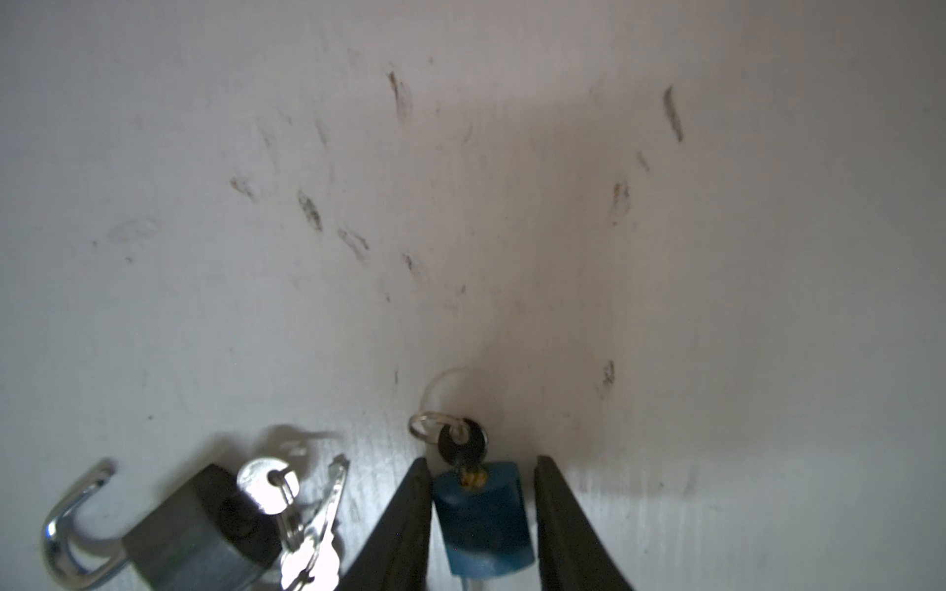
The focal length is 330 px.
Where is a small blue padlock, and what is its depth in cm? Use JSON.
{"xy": [478, 493], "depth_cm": 8.7}
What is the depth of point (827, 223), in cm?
8.8
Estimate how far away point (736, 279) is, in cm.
9.0
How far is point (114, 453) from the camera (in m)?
0.10
